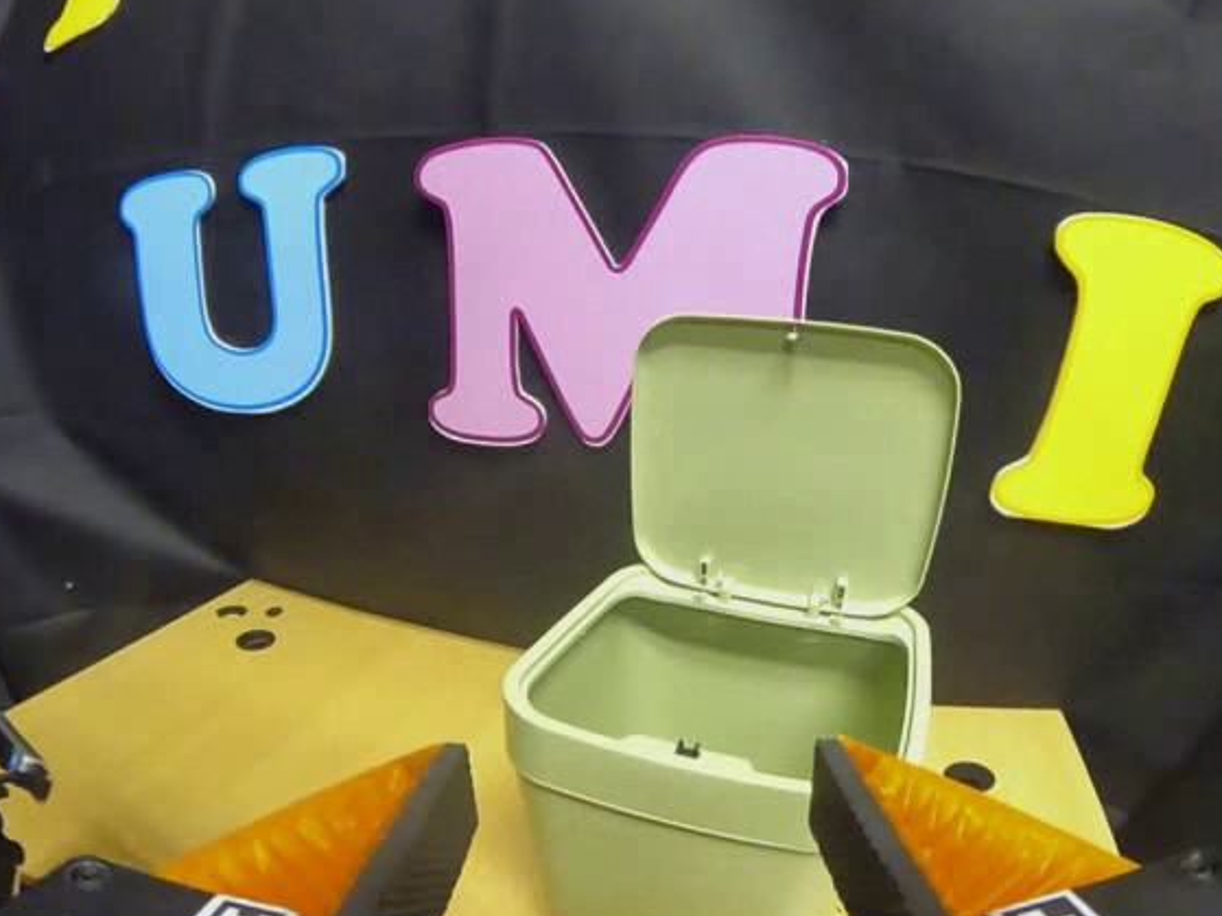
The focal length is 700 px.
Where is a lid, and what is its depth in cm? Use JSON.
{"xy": [788, 412], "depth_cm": 39.1}
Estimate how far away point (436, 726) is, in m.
0.644
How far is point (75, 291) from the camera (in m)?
0.649
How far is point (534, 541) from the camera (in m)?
0.674
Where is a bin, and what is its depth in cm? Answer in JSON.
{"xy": [739, 648], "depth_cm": 45.7}
